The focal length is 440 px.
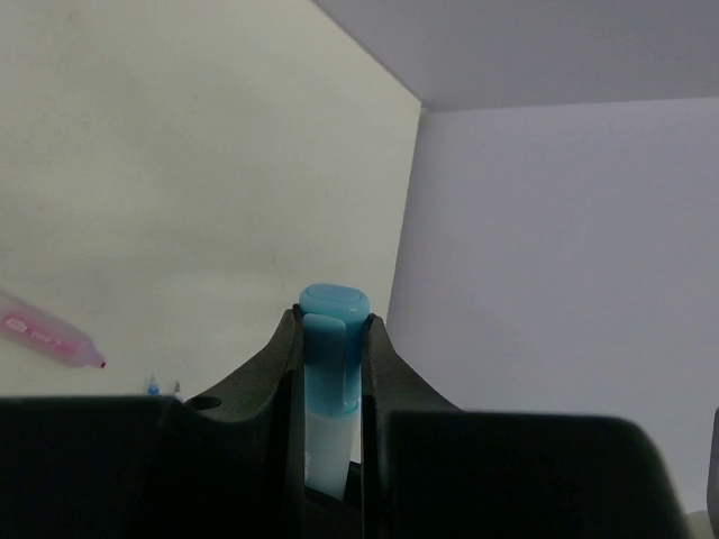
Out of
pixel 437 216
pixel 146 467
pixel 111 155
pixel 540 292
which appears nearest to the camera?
pixel 146 467

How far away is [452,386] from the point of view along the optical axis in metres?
0.726

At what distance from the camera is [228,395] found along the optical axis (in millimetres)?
78

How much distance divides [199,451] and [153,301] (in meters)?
0.384

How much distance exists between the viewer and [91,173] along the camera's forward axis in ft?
1.081

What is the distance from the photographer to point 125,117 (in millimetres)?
344

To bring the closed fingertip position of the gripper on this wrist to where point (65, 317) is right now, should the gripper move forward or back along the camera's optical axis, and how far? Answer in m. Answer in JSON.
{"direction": "forward", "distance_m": 0.180}

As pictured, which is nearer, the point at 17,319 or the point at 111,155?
the point at 17,319

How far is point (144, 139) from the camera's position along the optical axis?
0.359 metres

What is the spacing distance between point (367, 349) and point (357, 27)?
53.6 cm

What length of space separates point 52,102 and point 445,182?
57.8cm

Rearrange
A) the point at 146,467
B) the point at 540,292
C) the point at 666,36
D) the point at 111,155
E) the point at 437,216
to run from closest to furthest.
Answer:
the point at 146,467 < the point at 111,155 < the point at 666,36 < the point at 540,292 < the point at 437,216

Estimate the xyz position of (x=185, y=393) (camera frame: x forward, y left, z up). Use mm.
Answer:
(429, 169, -119)

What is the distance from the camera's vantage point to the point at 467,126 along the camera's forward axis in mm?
736

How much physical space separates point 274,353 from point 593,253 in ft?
2.077

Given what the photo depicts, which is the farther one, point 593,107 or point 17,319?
point 593,107

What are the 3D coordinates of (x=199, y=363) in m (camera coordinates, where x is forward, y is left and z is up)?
(0.438, 0.158, -0.091)

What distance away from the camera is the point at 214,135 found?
1.358 ft

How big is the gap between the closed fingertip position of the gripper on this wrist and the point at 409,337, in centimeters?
63.7

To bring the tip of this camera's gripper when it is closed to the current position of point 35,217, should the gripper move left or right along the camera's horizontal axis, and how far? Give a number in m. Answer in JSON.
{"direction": "left", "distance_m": 0.219}

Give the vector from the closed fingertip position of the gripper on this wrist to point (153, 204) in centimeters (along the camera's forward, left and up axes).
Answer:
(22.5, 16.9, 7.5)

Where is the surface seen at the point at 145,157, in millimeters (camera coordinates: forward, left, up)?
(362, 176, 95)

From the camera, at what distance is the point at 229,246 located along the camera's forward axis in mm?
448

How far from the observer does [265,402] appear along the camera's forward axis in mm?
73

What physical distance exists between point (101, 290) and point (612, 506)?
0.388 meters

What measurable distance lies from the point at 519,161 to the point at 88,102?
585mm

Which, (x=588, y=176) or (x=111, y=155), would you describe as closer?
(x=111, y=155)
